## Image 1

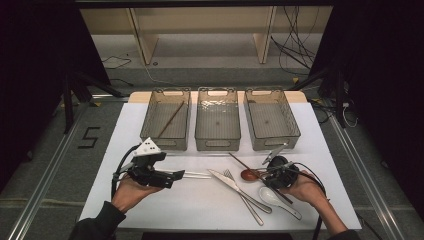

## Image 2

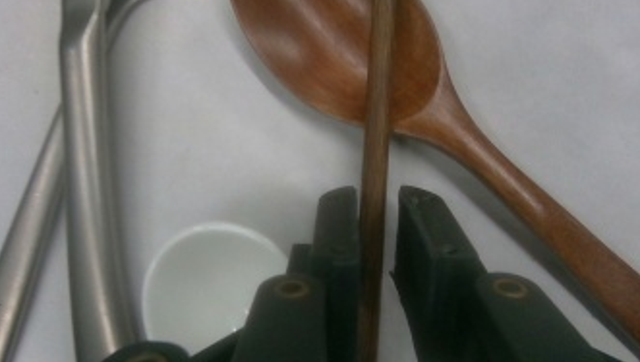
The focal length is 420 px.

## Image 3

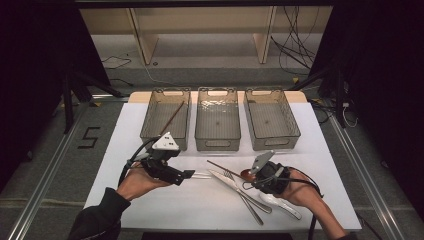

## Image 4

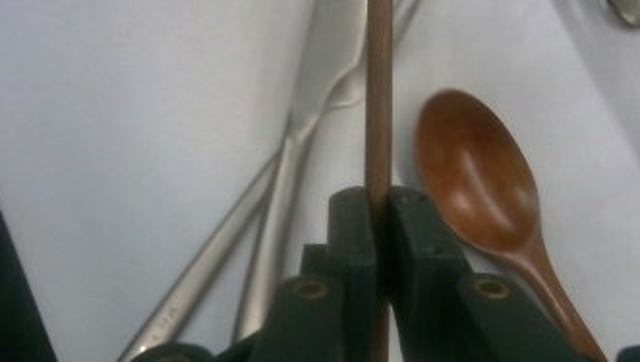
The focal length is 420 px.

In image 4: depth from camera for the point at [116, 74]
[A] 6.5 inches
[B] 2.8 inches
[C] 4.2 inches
[A] 6.5 inches
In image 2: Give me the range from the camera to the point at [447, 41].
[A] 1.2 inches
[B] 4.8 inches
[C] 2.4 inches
[B] 4.8 inches
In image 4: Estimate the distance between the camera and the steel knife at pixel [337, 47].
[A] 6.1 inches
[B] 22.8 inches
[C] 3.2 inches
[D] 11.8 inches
[A] 6.1 inches
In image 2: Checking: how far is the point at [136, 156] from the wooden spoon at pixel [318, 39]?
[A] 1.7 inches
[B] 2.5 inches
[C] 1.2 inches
[B] 2.5 inches
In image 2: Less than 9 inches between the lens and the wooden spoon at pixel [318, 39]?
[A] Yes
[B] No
[A] Yes
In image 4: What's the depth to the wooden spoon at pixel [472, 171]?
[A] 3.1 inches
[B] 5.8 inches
[B] 5.8 inches
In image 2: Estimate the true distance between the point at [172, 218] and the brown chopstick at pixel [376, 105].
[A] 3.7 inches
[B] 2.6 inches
[B] 2.6 inches
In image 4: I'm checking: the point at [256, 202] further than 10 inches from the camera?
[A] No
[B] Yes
[A] No
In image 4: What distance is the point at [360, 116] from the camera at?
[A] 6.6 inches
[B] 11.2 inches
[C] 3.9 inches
[A] 6.6 inches
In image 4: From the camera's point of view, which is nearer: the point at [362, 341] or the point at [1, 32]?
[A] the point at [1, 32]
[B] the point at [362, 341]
[B] the point at [362, 341]
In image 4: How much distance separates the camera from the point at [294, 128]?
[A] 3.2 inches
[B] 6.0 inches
[B] 6.0 inches
